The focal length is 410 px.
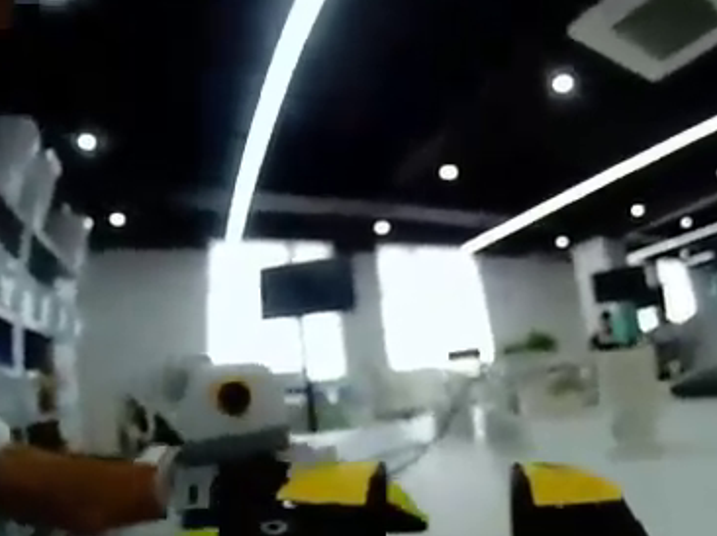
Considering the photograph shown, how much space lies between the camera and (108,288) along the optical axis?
4145 millimetres

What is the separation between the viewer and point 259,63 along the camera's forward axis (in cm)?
260.6

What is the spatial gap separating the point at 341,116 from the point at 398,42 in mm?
944

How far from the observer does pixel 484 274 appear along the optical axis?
5.637 meters

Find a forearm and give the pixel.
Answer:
(55, 486)

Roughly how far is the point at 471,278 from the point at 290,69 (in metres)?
4.163

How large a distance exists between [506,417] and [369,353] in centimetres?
431.8

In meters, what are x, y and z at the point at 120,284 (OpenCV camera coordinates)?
(-2.747, 0.170, 4.206)

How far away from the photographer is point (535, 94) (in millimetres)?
2944

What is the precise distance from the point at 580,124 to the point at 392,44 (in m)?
1.990

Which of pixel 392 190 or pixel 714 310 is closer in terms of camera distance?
pixel 714 310

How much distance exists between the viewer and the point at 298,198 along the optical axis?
450.6 cm

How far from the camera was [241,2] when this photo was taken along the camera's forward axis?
206.2cm

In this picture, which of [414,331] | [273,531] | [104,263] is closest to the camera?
[273,531]

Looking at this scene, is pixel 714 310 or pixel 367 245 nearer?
pixel 714 310

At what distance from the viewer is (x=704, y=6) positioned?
4.702ft

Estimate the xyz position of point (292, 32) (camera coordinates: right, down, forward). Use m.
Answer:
(-0.407, -1.258, 1.982)

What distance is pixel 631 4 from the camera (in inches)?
64.08
